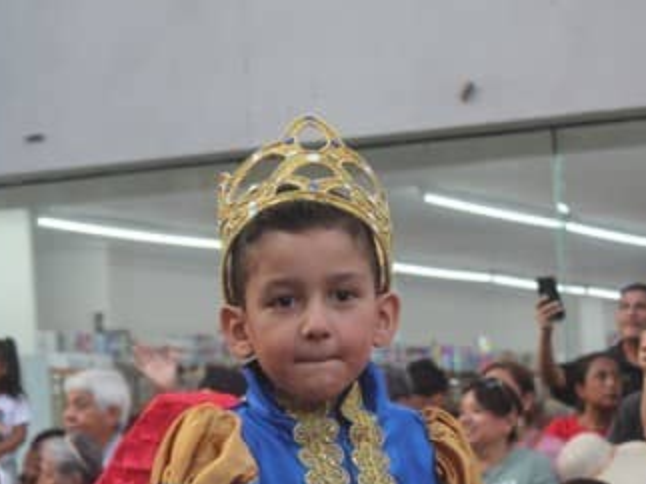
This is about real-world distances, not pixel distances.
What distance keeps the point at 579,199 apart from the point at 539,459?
405 centimetres

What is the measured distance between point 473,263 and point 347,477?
8.70 metres

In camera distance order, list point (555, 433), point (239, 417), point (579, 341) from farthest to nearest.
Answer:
point (579, 341)
point (555, 433)
point (239, 417)

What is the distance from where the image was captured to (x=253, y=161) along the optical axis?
348 centimetres

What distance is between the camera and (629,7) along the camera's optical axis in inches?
433

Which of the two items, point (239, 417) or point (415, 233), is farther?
point (415, 233)

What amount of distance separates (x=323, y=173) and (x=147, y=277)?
9.46 m

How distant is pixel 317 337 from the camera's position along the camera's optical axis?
3.19 metres

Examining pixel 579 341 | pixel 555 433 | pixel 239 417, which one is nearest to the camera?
pixel 239 417

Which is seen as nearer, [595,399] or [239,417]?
[239,417]

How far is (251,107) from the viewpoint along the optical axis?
1201 centimetres

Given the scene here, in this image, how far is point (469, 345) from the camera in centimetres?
1178

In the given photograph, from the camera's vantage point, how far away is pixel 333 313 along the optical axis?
321 cm

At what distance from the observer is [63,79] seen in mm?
12608

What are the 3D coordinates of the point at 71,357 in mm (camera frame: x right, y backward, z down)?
(-1703, -12999, 777)

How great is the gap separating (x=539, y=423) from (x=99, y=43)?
14.2ft

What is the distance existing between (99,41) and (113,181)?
938 millimetres

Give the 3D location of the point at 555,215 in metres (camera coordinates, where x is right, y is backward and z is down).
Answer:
(1.38, -11.61, -0.16)

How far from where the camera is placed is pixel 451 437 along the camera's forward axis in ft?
11.2

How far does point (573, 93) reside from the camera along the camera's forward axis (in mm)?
11147

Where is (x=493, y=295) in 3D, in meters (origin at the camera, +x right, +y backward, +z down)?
(1.03, -11.81, 0.32)

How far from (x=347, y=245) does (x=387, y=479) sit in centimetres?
41

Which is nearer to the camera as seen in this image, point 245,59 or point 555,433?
point 555,433
